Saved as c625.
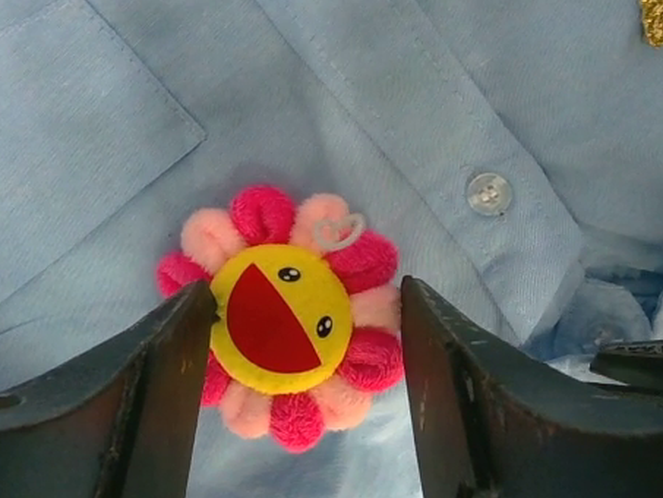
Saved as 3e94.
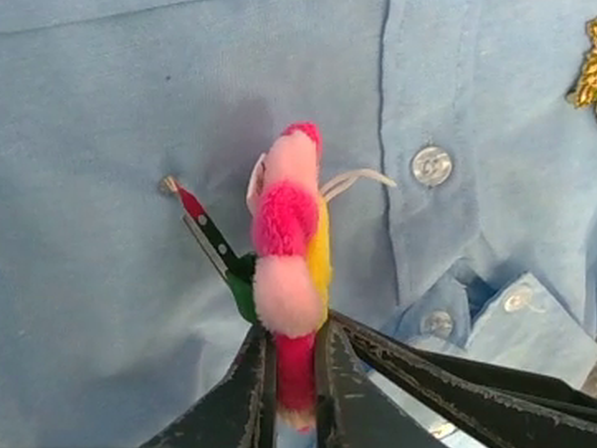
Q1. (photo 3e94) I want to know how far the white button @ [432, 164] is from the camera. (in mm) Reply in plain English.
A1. Close to 193 mm.

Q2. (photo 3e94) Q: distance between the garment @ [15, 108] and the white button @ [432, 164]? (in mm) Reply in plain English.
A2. About 114 mm apart.

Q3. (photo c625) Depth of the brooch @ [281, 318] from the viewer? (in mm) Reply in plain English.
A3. Roughly 149 mm.

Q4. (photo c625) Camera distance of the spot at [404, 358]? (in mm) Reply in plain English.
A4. It's about 145 mm away.

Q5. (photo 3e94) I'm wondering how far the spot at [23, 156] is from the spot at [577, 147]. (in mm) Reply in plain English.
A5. My estimate is 173 mm.

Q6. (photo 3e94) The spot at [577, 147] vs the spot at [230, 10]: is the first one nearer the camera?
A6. no

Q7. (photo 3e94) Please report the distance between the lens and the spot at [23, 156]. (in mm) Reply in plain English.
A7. 140 mm from the camera.

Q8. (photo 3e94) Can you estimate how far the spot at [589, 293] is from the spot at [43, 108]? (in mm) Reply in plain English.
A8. ~205 mm

